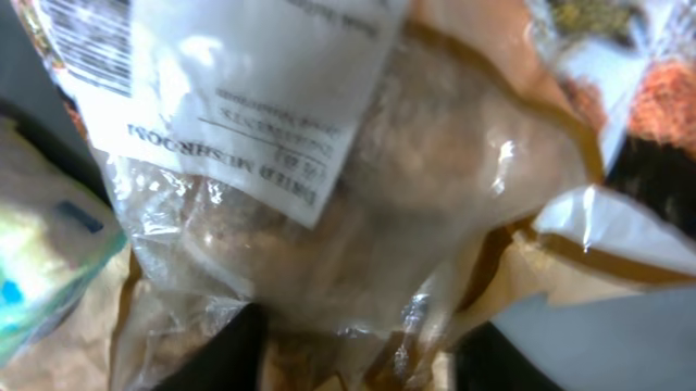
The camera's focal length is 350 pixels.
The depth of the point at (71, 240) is 0.088 m.
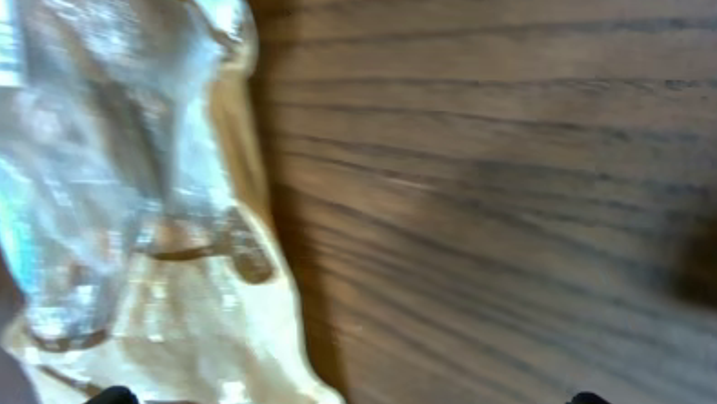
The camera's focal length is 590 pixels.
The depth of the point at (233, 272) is 0.175 m.
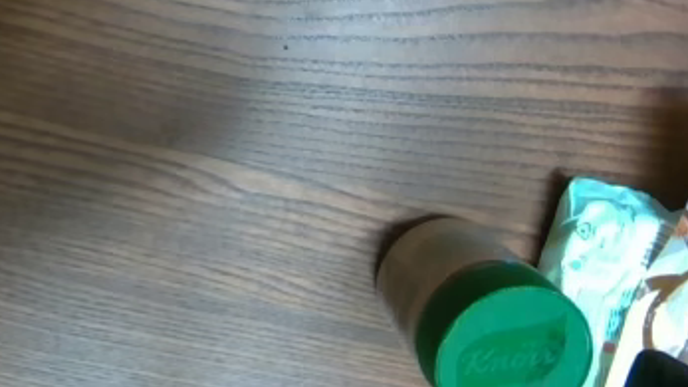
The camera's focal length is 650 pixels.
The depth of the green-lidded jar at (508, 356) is 0.270 m.
